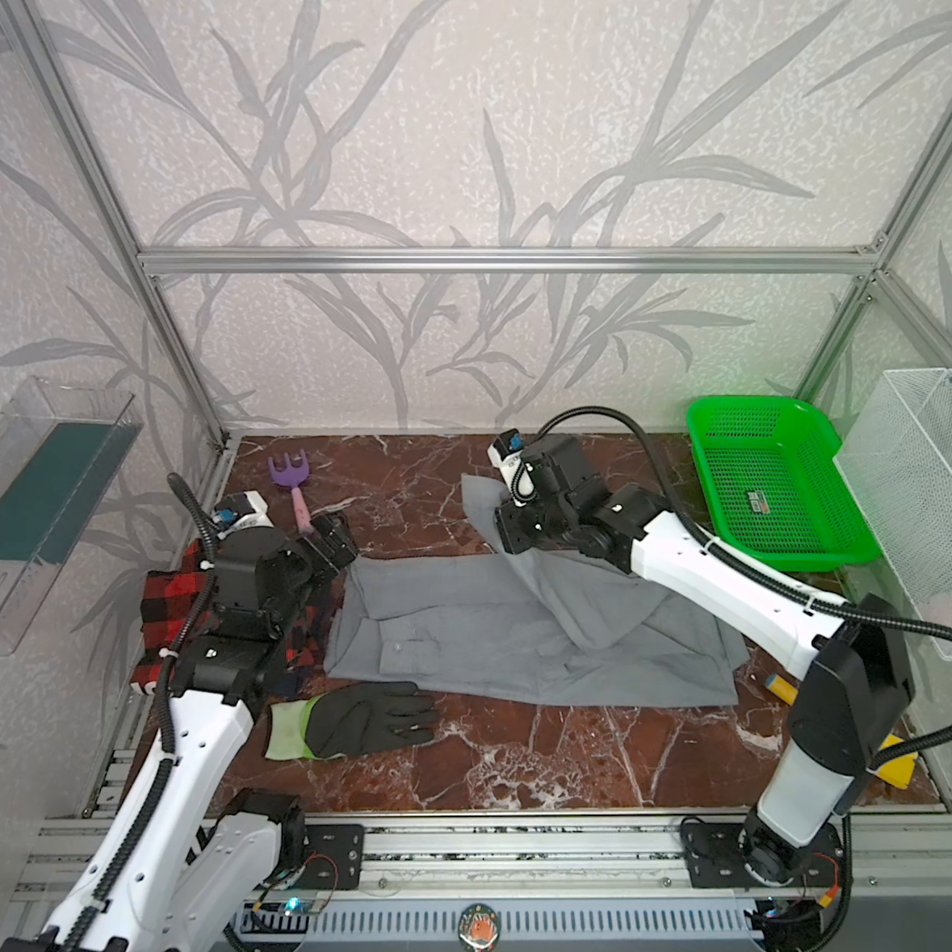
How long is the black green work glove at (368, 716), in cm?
19.3
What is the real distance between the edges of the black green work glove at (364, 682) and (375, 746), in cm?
9.1
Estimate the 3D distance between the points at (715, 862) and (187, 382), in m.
1.153
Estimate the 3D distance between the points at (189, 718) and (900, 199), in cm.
116.7
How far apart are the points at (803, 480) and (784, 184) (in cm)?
54.6
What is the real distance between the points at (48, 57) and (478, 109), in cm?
54.7
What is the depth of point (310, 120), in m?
0.833
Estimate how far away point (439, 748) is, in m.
0.849
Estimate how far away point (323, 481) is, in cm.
117.0
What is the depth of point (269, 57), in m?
0.776
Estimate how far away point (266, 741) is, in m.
0.848
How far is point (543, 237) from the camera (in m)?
0.969
